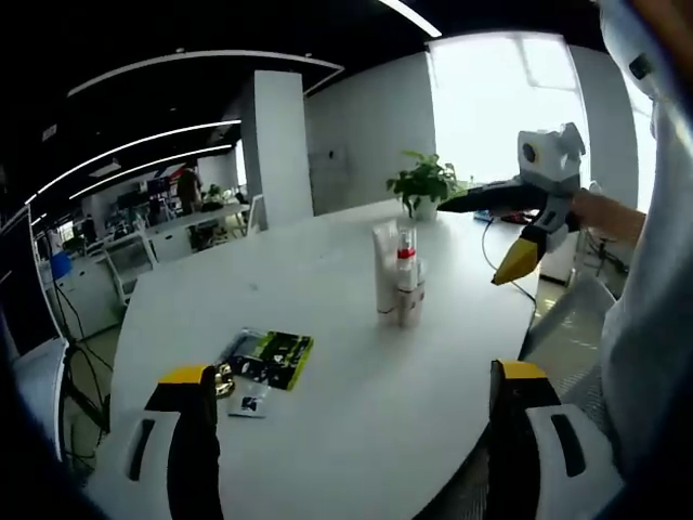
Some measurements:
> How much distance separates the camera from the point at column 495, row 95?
Around 155.9 centimetres.
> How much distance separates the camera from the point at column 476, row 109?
Around 177.4 centimetres.
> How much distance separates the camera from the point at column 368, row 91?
Around 257.1 centimetres.
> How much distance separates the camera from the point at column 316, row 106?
Around 327.2 centimetres.
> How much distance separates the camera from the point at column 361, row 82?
Around 258.6 centimetres.
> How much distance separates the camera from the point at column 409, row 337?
Around 37.2 centimetres.
